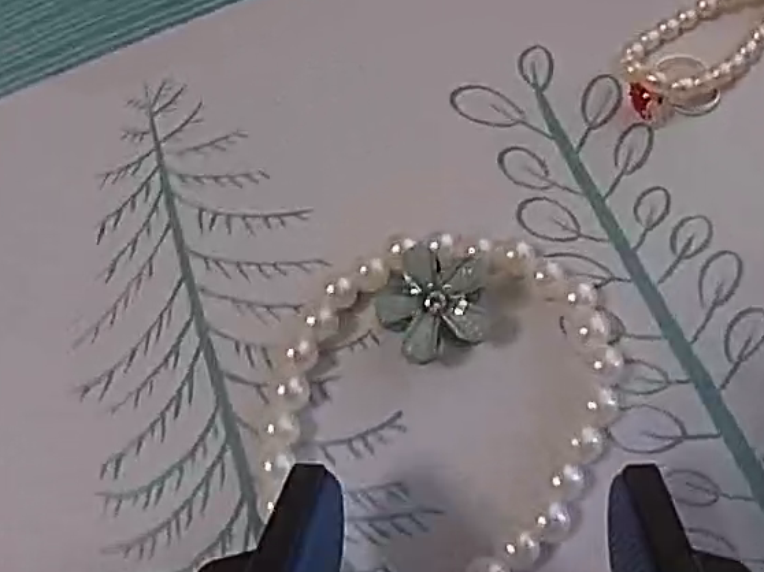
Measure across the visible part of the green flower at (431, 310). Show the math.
Physical size ≈ 2.2 cm
Opposite edges: (429, 248), (433, 359)
Size in the image = sqrt((433 - 429)^2 + (359 - 248)^2) = 111 px
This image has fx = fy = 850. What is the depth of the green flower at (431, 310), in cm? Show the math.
Depth = focal length * physical size / size in the image = 850 * 2.2 / 111 = 16.8 cm
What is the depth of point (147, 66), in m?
0.198
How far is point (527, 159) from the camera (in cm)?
17.6
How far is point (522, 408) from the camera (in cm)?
14.9
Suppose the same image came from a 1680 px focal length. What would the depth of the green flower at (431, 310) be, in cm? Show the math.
Depth = focal length * physical size / size in the image = 1680 * 2.2 / 111 = 33.3 cm
